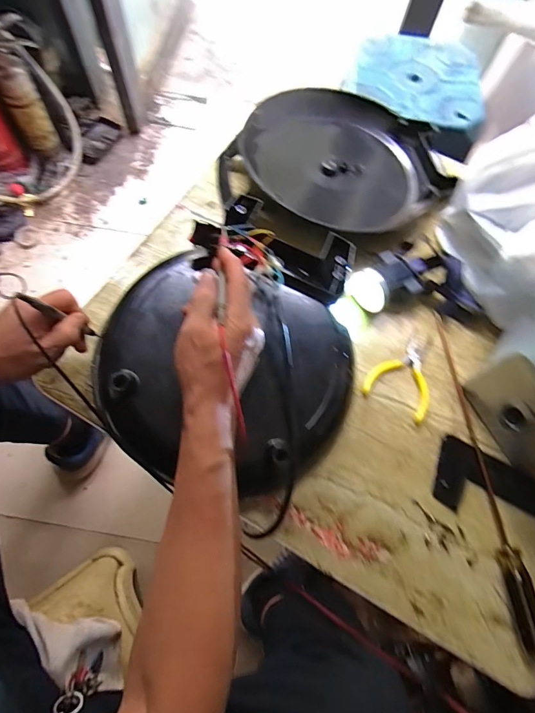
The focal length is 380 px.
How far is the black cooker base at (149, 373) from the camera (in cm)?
42.8
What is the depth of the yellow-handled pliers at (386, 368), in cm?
49.1
